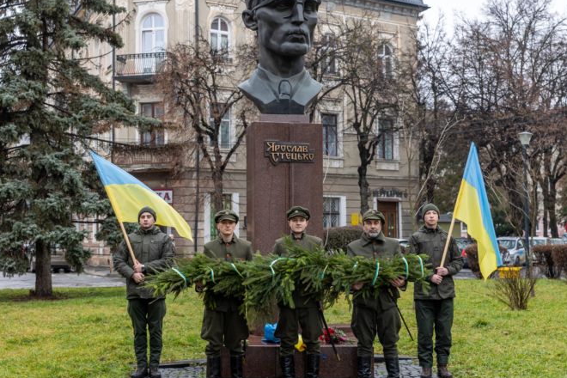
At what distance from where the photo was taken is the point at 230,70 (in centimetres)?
3411

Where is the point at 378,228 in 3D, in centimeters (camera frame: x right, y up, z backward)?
(96, -40, -783)

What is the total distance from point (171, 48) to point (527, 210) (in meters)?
14.7

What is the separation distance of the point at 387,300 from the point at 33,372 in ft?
13.4

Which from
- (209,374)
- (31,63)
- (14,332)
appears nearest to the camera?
(209,374)

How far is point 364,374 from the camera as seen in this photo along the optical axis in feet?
25.5

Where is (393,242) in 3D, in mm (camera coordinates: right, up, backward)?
(1116, -547, -7871)

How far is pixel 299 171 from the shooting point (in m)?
9.50

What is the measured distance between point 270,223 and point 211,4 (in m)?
26.8

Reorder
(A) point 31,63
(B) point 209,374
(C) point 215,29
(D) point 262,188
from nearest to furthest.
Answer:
1. (B) point 209,374
2. (D) point 262,188
3. (A) point 31,63
4. (C) point 215,29

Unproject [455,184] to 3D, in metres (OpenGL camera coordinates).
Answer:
(10.96, 0.30, -49.11)

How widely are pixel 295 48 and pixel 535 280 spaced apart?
28.3ft

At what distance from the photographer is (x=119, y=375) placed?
8.74 m

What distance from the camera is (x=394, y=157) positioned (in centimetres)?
4042

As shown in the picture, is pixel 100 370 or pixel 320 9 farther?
pixel 320 9

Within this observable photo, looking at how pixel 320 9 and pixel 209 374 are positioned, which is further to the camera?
pixel 320 9

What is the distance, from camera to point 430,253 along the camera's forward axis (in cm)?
861

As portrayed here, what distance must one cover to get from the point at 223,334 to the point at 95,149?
15990 mm

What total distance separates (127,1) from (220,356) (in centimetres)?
2924

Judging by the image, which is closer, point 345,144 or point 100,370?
point 100,370

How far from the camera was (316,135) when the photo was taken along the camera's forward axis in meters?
9.67

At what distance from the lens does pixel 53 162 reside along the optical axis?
18706 millimetres

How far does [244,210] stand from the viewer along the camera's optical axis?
116 ft
